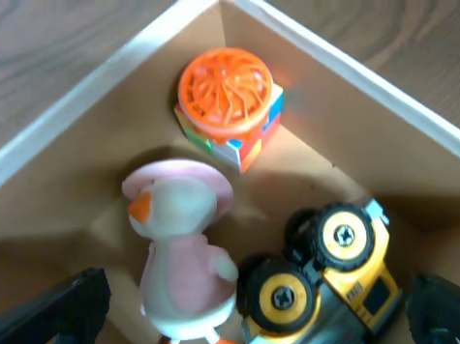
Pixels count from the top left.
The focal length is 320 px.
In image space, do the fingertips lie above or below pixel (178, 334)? above
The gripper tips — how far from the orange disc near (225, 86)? approximately 10.4 cm
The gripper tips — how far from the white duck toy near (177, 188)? approximately 9.2 cm
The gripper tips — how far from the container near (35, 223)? approximately 13.8 cm
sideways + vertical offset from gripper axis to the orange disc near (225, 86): left: 1.3 cm; up: 4.2 cm
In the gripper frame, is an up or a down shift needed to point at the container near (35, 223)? down
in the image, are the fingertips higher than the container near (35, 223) no
